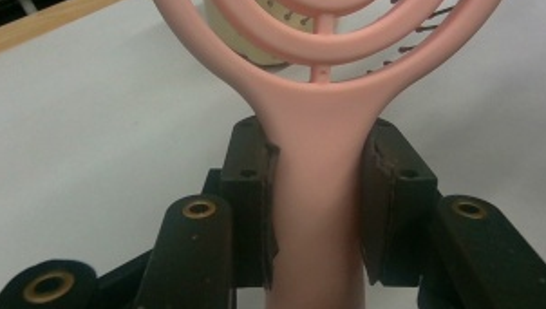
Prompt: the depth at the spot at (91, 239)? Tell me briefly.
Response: Looks like 21.1 cm.

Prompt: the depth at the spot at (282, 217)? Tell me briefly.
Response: Looks like 8.3 cm.

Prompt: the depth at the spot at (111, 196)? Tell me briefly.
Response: Looks like 22.8 cm.

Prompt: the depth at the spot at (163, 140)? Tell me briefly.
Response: Looks like 25.3 cm.

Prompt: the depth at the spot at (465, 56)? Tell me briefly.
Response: Looks like 27.7 cm.

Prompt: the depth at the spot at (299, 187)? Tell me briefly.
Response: Looks like 8.1 cm.

